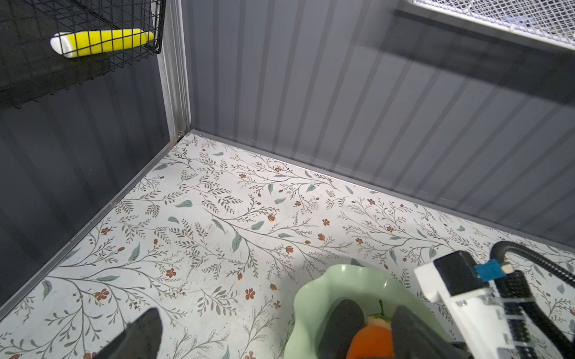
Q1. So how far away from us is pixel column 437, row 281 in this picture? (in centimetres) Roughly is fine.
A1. Around 21 cm.

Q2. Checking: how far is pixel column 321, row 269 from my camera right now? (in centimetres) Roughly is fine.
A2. Around 42 cm.

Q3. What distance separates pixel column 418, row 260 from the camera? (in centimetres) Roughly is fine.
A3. Around 48 cm.

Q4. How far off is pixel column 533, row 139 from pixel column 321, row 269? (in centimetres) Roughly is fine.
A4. Around 51 cm.

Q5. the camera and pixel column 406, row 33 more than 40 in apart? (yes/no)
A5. No.

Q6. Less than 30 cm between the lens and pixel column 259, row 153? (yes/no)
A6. No.

